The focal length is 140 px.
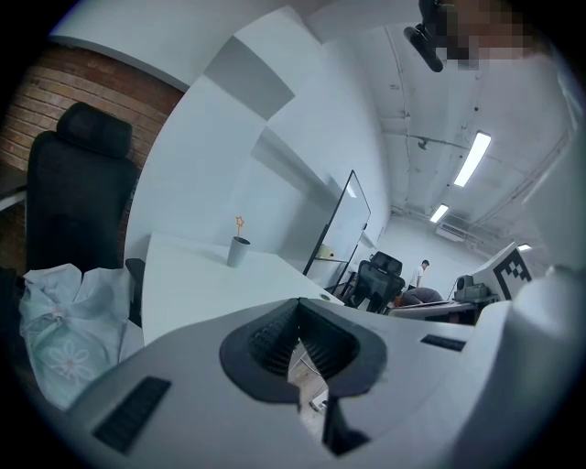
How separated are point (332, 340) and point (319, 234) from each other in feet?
5.387

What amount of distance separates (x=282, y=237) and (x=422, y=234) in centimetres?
479.4

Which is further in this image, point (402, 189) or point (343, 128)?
point (402, 189)

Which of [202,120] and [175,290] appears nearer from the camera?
[175,290]

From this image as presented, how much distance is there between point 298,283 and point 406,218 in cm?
511.9

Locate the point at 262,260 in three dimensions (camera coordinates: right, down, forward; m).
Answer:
(-0.186, 0.168, 0.792)

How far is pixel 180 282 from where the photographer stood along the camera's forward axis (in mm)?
307

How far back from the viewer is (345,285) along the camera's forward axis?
283.6 centimetres

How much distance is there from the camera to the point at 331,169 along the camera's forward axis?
3.869 ft

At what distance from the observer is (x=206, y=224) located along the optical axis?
0.613 meters

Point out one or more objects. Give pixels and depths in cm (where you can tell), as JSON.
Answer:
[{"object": "cup", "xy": [238, 251], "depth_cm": 53.3}, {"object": "thin orange star stick", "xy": [240, 224]}]

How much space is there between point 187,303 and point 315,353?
1.100 feet

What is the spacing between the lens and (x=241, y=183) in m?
0.827

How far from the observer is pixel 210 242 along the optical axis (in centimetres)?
65.5

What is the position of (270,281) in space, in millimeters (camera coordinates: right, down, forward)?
(-103, 219, 583)

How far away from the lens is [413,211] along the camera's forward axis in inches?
137.94

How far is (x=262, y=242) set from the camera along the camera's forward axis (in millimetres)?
1119

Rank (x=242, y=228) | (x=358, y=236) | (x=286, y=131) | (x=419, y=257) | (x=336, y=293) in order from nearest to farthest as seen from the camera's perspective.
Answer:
(x=286, y=131) → (x=242, y=228) → (x=358, y=236) → (x=336, y=293) → (x=419, y=257)
